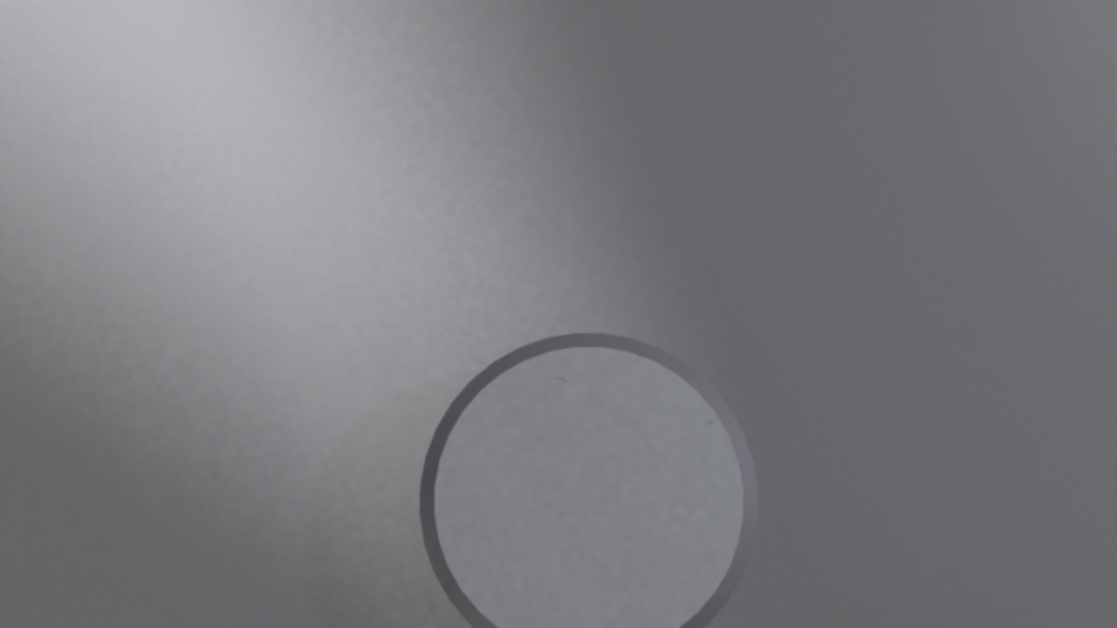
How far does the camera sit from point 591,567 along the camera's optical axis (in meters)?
0.494

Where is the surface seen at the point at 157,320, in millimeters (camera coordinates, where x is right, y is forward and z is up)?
(-108, 539, -2)

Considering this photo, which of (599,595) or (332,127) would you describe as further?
(332,127)

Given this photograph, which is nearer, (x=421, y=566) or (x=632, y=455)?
(x=632, y=455)

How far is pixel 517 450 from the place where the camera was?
49.8cm

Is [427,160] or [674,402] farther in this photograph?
[427,160]

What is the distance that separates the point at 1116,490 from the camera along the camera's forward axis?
0.529 metres

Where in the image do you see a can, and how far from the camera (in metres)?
(588,490), 0.496 metres

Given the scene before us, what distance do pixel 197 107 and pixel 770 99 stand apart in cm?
15.7

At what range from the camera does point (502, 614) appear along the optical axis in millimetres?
493

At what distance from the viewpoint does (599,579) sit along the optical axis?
0.493 m

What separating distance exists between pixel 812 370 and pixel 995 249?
59 millimetres

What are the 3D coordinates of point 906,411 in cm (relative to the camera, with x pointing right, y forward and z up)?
(9.3, 53.2, -2.6)

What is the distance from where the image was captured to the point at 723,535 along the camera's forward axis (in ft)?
1.621

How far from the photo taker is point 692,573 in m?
0.493

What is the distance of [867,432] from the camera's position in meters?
0.532

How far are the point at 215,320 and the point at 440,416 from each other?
66 millimetres

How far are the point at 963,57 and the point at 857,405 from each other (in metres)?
0.100
